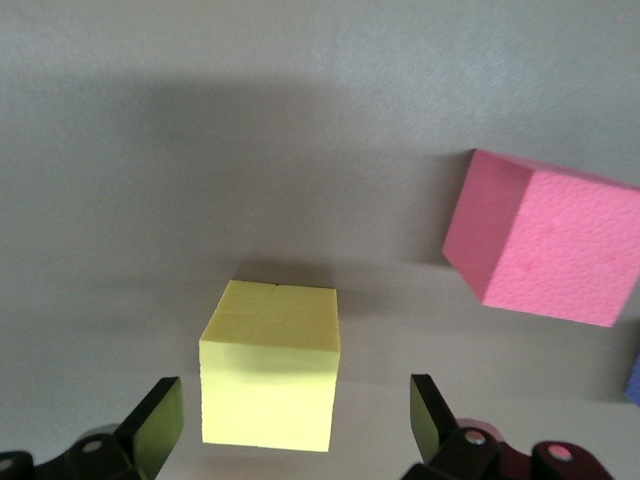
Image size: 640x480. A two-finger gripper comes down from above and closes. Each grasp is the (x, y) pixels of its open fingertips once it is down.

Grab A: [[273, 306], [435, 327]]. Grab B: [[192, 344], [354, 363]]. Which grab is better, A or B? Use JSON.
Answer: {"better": "B", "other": "finger_hits_object"}

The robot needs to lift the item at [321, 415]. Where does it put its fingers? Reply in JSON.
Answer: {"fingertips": [[195, 353], [352, 364]]}

